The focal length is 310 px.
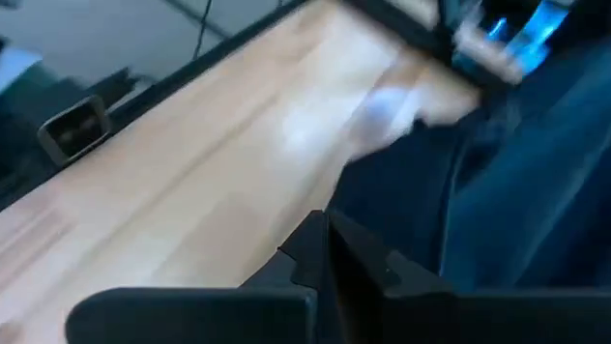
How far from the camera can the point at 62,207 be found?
23.4 centimetres

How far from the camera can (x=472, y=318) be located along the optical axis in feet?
0.115

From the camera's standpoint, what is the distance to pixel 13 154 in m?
0.231

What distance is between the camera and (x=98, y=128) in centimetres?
25.4

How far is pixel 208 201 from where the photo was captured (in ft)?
0.895

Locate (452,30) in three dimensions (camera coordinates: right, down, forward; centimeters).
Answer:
(22.0, -21.1, 46.6)

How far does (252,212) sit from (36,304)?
15.8 cm

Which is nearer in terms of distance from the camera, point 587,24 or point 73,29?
point 587,24

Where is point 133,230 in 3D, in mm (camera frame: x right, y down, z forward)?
(-133, 45, 242)

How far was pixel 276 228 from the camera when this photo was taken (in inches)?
11.01

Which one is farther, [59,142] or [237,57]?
[237,57]

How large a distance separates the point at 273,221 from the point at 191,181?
0.080 m

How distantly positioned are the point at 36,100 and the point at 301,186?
0.705 ft

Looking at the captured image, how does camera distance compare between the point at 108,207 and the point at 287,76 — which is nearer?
the point at 108,207

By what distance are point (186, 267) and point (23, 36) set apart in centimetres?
27.5

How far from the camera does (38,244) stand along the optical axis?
0.714 ft

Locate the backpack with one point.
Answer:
[538, 192]

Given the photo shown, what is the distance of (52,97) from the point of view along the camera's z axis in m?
0.219
